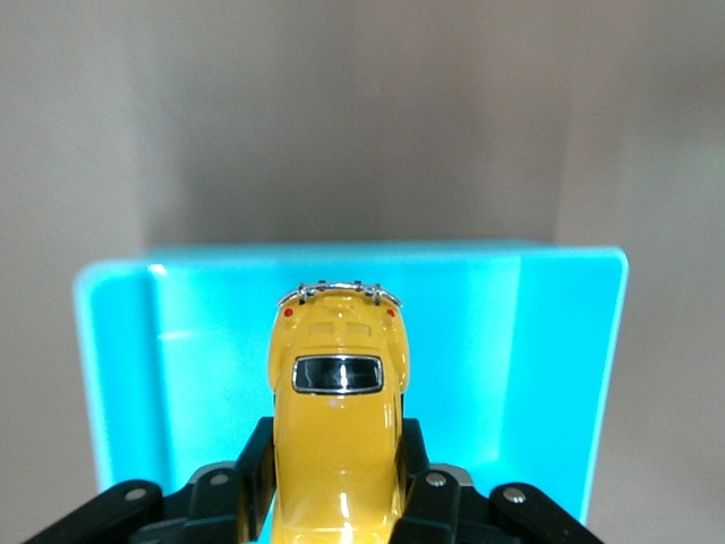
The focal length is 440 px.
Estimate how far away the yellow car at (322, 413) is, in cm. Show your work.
Real span ≈ 3.9 cm
Edge pixels: (275, 413), (401, 413)
Apparent span = 401 − 275 = 126 px
Distance = focal length × real span / apparent span = 440 × 3.9 / 126 = 13.6 cm
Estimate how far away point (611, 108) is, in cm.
38.3
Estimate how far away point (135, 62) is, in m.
0.264
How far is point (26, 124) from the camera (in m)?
0.254
